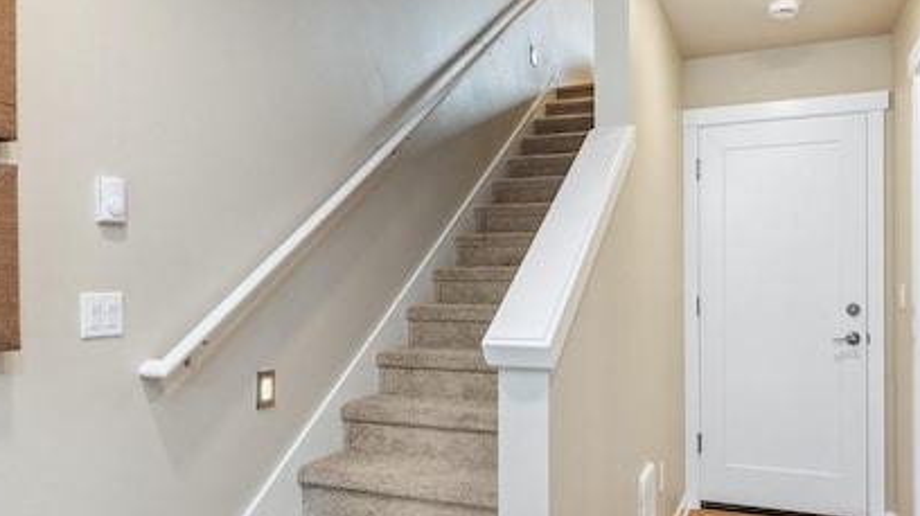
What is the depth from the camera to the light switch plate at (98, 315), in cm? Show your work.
Edge pixels: (101, 291), (101, 338)
Real size across the line of sight ≈ 11.4 cm
Size in pixels = 338 - 291 = 47 px
Focal length ≈ 680 px
Distance from the camera = focal length × real size / size in pixels = 680 × 11.4 / 47 = 164.9 cm
